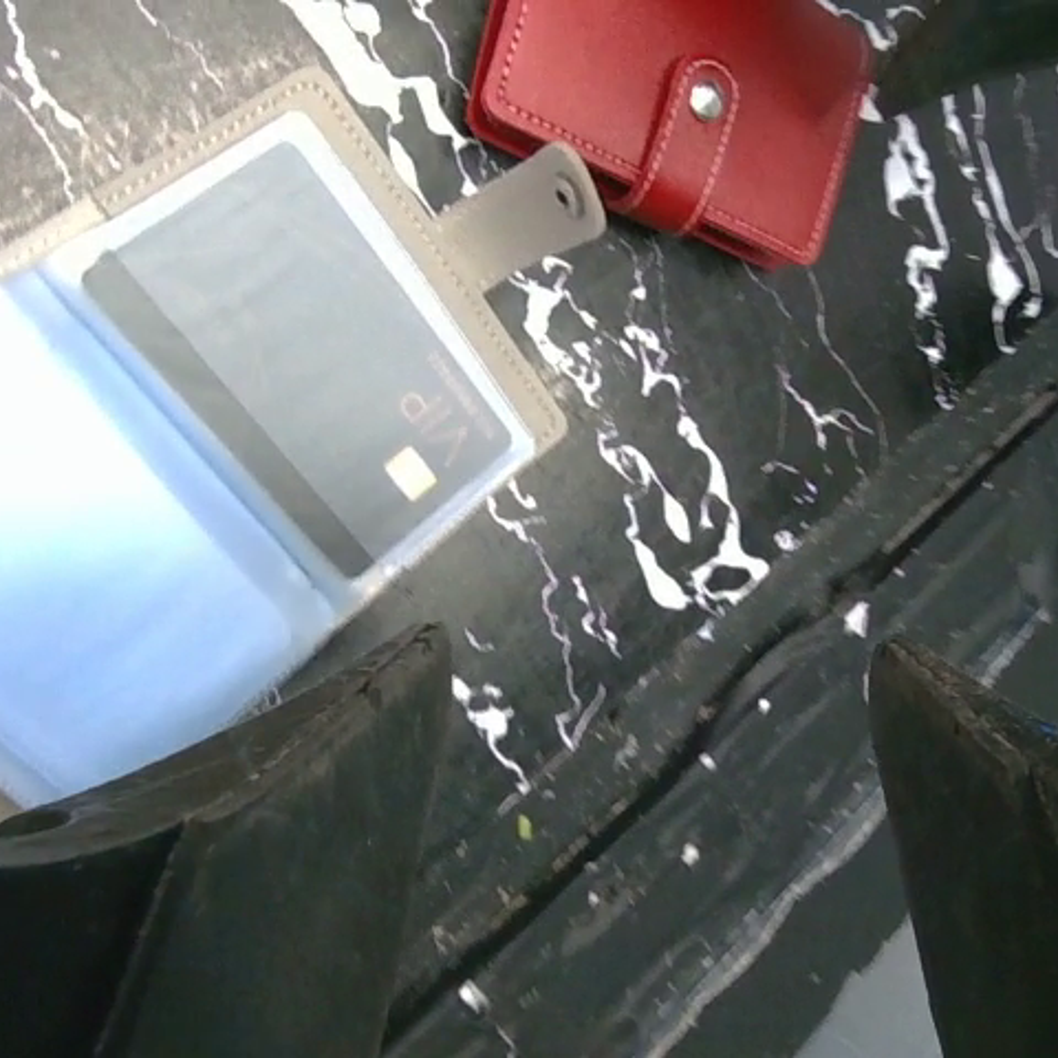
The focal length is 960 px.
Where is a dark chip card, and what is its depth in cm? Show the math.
Location: (263, 307)
Endpoints: (182, 210), (446, 500)
Size in pixels = √((446 - 182)² + (500 - 210)²) = 392 px
Physical size ≈ 8.4 cm
Distance from the camera = focal length · physical size / size in pixels = 960 · 8.4 / 392 = 20.6 cm
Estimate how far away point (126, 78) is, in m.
0.196
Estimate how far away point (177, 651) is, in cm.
20.5
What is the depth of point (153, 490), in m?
0.201
